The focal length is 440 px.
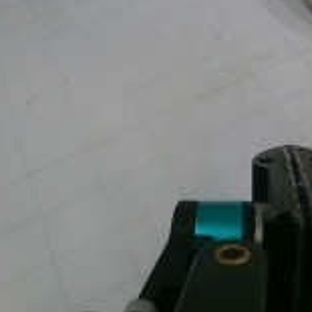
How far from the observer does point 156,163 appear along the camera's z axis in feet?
0.540

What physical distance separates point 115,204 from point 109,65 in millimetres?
74

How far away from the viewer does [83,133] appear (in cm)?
18.3

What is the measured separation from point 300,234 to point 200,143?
9.8cm

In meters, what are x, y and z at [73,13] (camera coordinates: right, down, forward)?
(-0.040, -0.072, 0.236)

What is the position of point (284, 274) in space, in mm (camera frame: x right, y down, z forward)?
(21, 20, 70)

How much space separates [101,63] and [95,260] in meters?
0.096

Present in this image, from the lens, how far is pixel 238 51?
0.190 m

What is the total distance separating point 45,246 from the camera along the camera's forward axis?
0.512 feet

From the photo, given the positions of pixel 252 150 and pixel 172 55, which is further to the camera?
pixel 172 55

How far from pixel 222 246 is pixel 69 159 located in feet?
0.390

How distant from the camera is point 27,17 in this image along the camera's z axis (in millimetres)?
244

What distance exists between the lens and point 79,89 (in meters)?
0.200

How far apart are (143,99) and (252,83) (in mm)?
45

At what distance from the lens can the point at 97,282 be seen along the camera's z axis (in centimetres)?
14.3

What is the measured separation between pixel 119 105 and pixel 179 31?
50 millimetres

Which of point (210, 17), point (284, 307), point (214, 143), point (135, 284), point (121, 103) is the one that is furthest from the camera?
point (210, 17)

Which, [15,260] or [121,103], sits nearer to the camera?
[15,260]

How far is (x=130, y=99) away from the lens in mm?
188

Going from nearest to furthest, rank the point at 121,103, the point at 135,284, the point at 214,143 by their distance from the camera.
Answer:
the point at 135,284 < the point at 214,143 < the point at 121,103

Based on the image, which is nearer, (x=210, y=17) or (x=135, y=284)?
(x=135, y=284)

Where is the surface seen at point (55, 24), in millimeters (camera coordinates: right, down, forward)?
(-48, -65, 233)

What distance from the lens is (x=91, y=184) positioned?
0.167 m
